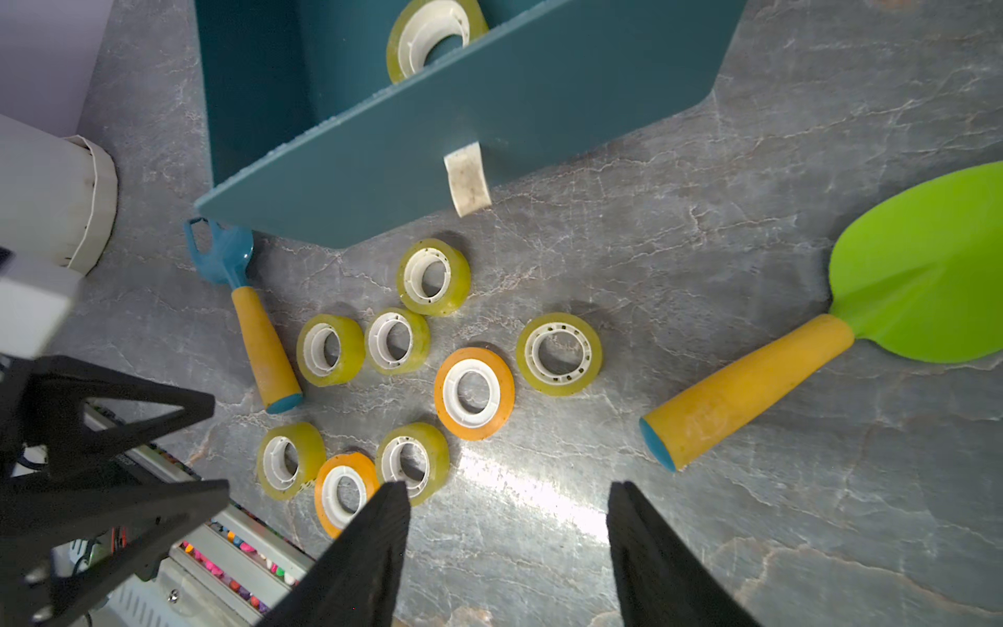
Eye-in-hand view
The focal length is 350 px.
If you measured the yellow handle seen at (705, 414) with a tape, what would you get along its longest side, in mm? Probably 105 mm.
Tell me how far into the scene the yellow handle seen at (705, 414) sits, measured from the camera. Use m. Close to 0.157 m.
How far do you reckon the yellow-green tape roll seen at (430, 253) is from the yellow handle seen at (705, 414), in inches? Looks like 7.1 in.
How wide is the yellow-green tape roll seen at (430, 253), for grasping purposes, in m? Somewhere near 0.050 m.
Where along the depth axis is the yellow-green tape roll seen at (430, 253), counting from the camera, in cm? It's about 23.8 cm away.
